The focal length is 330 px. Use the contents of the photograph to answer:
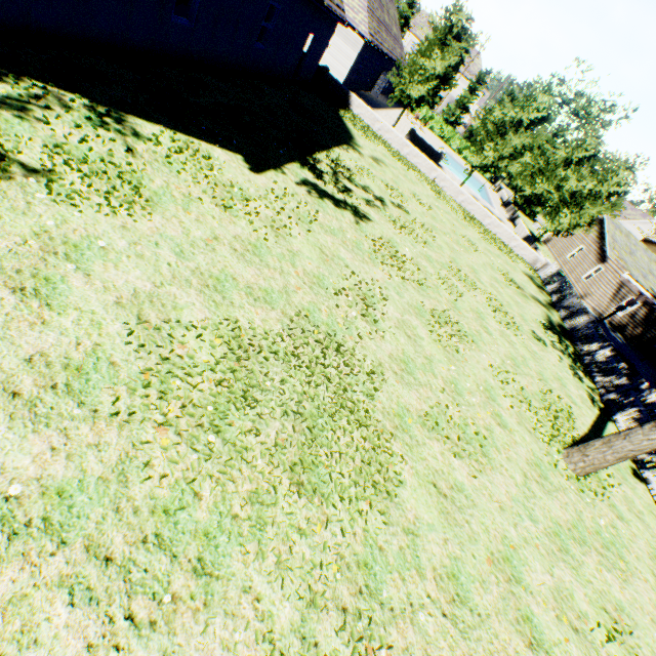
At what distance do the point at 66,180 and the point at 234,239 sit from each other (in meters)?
2.66

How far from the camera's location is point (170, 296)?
15.8ft

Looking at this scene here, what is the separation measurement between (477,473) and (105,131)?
380 inches

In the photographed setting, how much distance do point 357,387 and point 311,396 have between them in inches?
42.6

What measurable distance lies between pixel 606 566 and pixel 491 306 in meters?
8.44

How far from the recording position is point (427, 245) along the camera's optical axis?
13242 millimetres

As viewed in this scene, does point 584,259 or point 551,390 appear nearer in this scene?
point 551,390

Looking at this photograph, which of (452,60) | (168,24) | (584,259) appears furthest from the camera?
(584,259)

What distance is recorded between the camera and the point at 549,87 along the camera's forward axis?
62.8 ft

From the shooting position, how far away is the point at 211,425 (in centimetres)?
398

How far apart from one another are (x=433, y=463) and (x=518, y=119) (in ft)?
78.6

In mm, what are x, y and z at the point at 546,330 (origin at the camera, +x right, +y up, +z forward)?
(10232, -120, 15336)

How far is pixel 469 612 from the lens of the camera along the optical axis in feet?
14.3

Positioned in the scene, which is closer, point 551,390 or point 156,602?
point 156,602

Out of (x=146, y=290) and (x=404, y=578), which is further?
(x=146, y=290)

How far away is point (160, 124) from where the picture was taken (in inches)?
299

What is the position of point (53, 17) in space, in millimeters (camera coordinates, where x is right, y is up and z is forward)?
(-5917, 6691, 7078)

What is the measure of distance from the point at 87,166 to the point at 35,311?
10.5 feet

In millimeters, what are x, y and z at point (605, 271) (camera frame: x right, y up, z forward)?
(22612, 4639, 26750)

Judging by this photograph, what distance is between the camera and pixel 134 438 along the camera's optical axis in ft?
11.3

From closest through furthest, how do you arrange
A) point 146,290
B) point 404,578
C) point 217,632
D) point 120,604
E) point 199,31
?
point 120,604 → point 217,632 → point 404,578 → point 146,290 → point 199,31

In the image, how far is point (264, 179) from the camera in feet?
28.9

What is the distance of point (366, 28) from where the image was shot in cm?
2362
